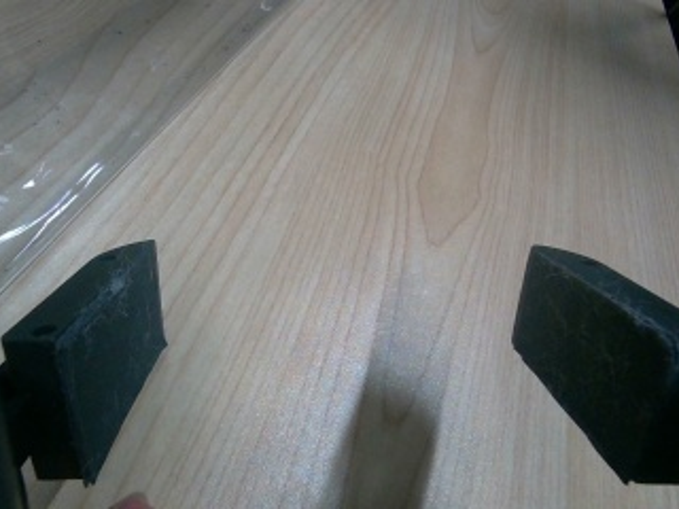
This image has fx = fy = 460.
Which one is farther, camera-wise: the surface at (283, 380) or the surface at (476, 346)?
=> the surface at (476, 346)
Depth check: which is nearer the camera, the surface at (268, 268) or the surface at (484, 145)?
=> the surface at (268, 268)
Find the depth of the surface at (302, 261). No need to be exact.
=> 5 inches
